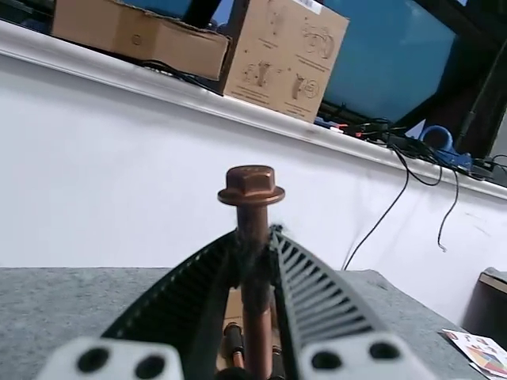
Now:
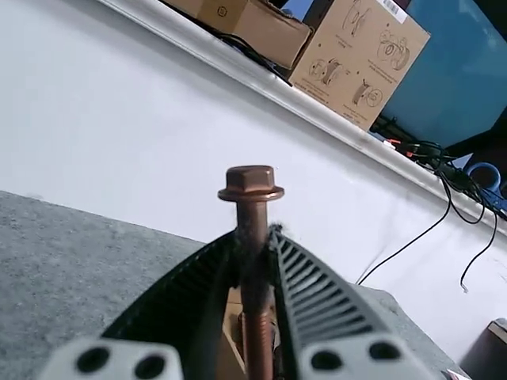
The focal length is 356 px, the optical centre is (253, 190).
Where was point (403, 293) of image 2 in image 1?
[389, 267]
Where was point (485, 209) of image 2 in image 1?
[442, 169]
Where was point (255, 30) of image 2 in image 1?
[174, 50]
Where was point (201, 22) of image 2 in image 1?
[118, 54]
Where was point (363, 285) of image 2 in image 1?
[349, 269]
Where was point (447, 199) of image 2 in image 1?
[404, 168]
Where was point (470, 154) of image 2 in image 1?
[423, 120]
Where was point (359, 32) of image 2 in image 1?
[280, 31]
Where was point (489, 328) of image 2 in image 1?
[480, 280]
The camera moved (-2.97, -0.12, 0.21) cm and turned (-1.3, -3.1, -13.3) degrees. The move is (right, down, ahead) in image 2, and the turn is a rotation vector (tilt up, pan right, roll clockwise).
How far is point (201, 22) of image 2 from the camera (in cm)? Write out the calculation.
In image 1: (118, 54)
Lens distortion: small
Without the rotation = (118, 54) rotated by (1.3, 3.1, 13.3) degrees = (174, 22)
Parallax in x = 174 − 201 = -27 px
Pixels from centre = 174 − 253 = -79 px
Depth = (focal length × move right − pixels from centre × move ahead) ÷ parallax = (356 × (-2.97) − (-79) × 0.21) ÷ (-27) = (-1057.32 − (-16.59)) ÷ (-27) = -1040.73 ÷ (-27) = 38.5 cm
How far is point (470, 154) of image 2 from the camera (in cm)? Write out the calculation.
In image 1: (423, 120)
Lens distortion: small
Without the rotation = (423, 120) rotated by (1.3, 3.1, 13.3) degrees = (461, 154)
Parallax in x = 461 − 470 = -9 px, too small to triangulate
Depth ≈ 104.4 cm
